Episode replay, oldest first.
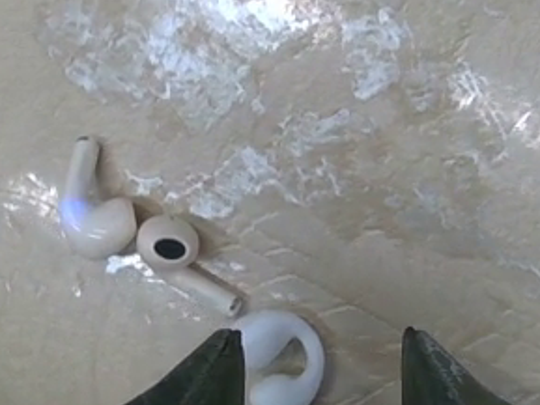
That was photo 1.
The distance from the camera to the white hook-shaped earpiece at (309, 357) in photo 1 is 18 centimetres.
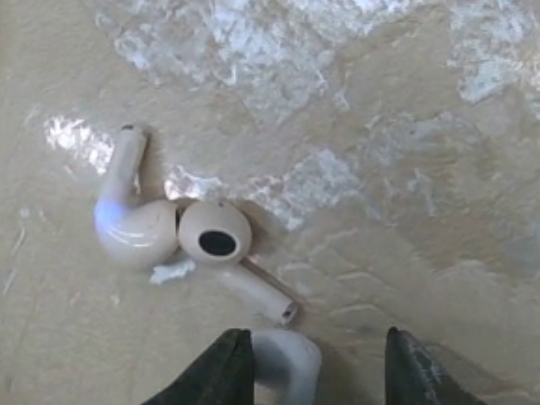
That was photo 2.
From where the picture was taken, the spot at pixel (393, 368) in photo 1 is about 18 centimetres away.
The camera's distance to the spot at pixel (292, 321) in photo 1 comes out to 18 centimetres.
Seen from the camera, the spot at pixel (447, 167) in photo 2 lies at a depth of 15 centimetres.
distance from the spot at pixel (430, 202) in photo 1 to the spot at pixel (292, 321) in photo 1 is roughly 5 centimetres
